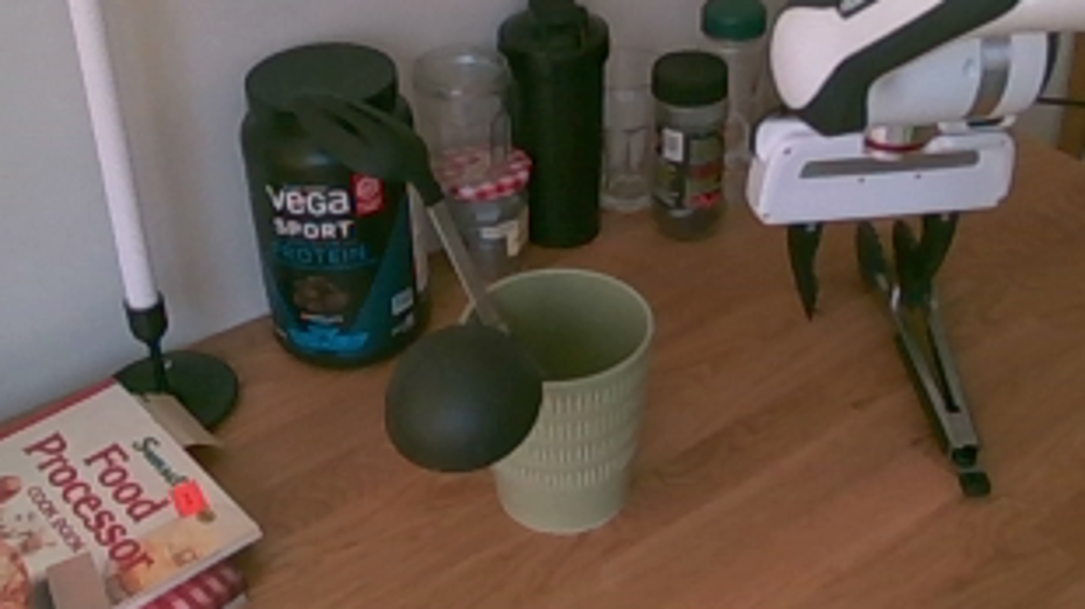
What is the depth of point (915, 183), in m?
1.026
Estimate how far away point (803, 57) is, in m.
0.838
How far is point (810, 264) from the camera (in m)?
1.058
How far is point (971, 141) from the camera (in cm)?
100.2
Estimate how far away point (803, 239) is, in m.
1.045
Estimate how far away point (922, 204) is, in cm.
103.6
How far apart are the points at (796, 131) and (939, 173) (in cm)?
11.9
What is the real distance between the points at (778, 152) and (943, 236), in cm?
16.8
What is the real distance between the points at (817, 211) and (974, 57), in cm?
21.8
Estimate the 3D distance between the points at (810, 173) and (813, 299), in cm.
12.0
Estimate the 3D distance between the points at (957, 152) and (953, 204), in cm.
4.5
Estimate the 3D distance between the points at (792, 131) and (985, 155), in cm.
15.1
